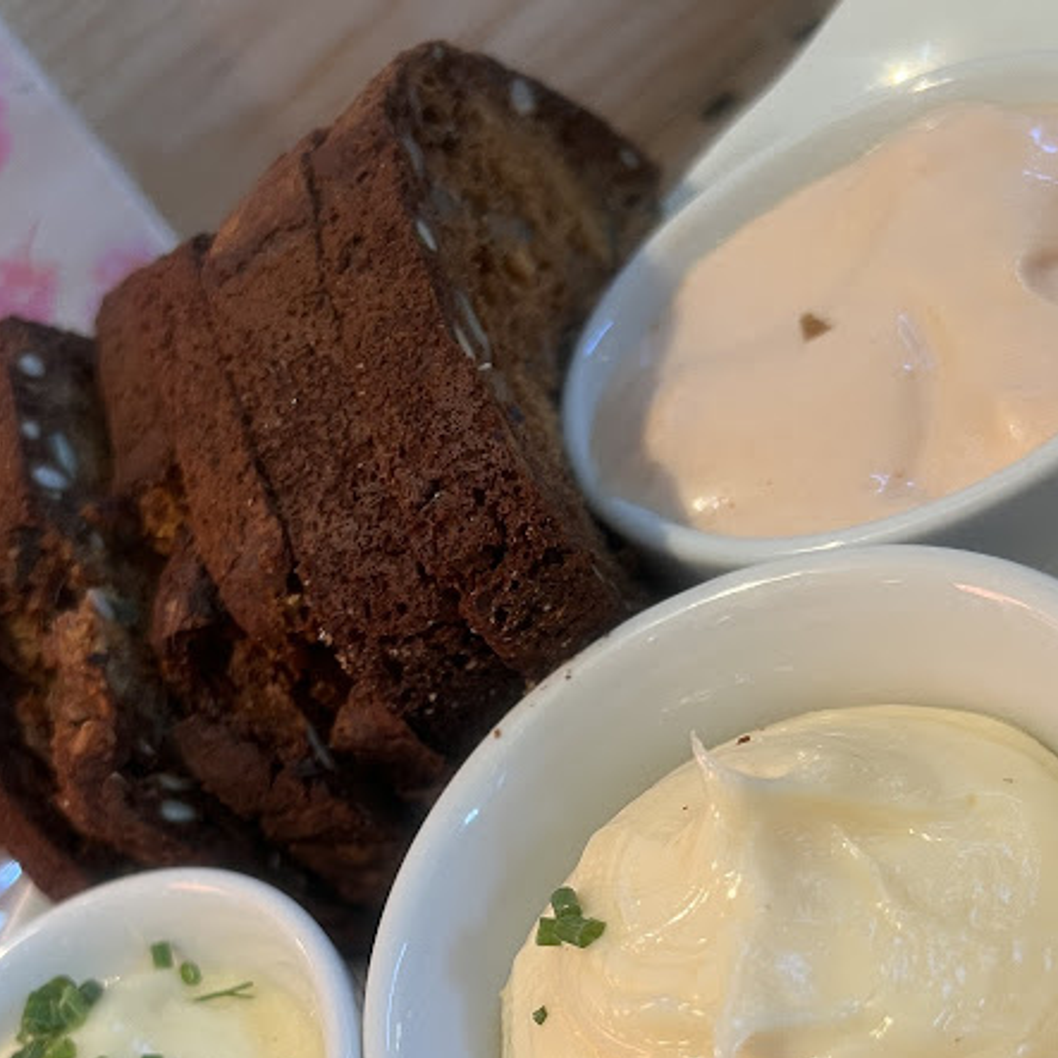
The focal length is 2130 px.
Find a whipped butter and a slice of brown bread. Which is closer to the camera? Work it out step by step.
Whipped butter: at (822, 989), depth: about 18.9 cm
Slice of brown bread: at (478, 328), depth: about 23.9 cm
Comparison: 18.9 < 23.9
Closer to the camera: whipped butter
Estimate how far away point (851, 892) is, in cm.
19.3
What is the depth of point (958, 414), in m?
0.23
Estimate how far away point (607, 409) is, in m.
0.26
